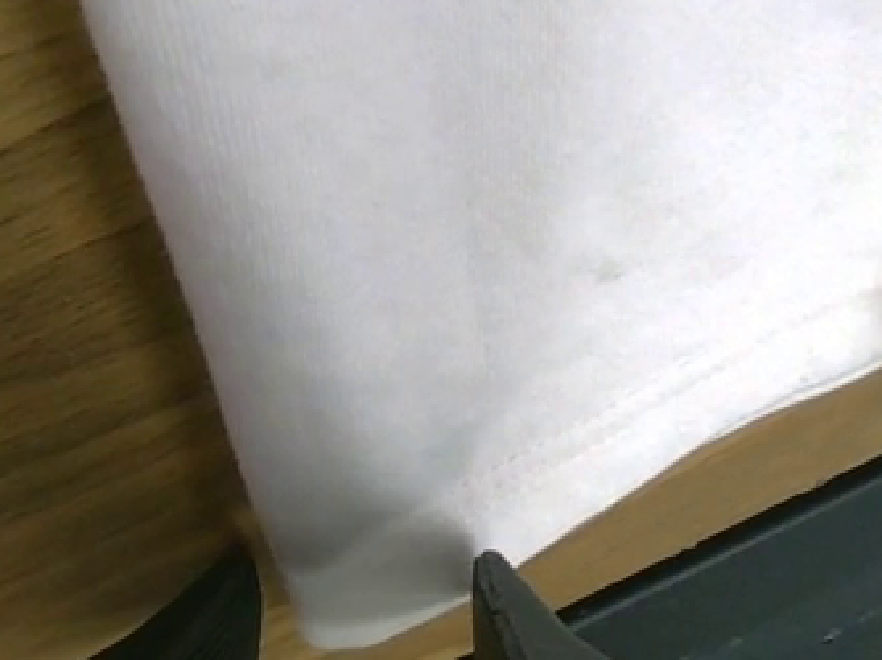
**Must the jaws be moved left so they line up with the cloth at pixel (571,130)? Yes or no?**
No

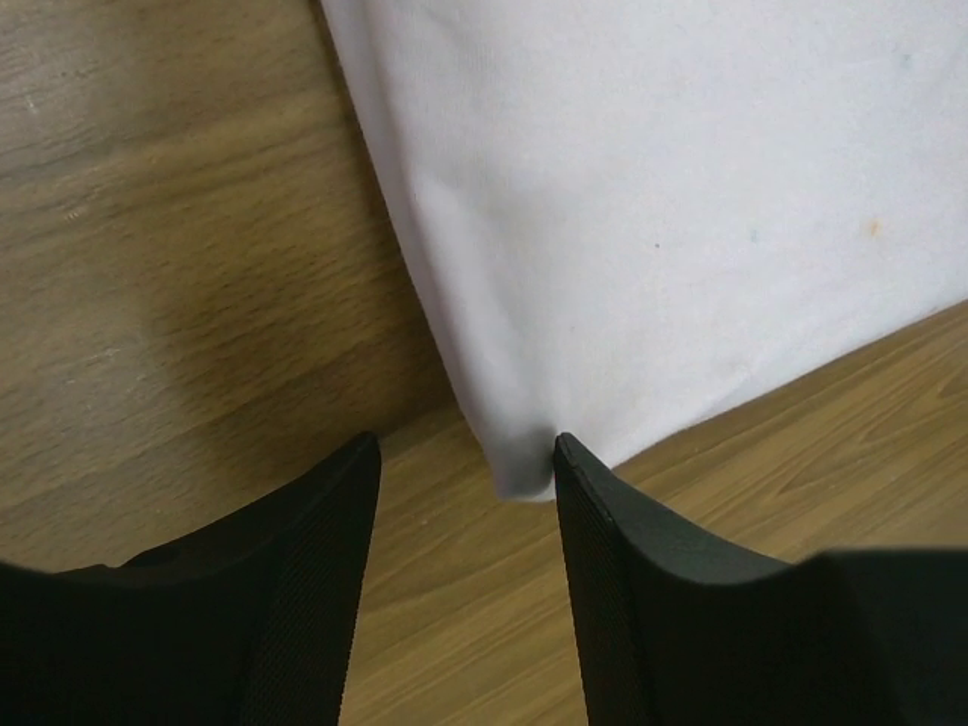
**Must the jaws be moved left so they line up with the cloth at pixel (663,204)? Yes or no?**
No

